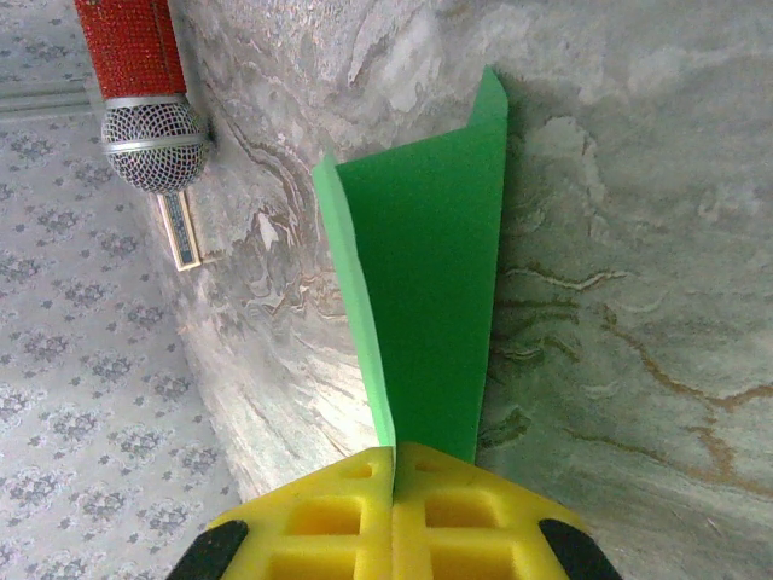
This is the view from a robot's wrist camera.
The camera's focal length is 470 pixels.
(1) Measure how far the green paper located at (412,212) sits above or below the gripper's centerline in the wrist view. Use mm.
Solution: Up by 46 mm
(2) What forward distance along the gripper's pointing direction separates the fingertips from the green paper located at (412,212) in mm?
Solution: Roughly 21 mm
(3) Sideways distance, fingertips to the green paper located at (412,212) in mm?
Solution: Right by 4 mm
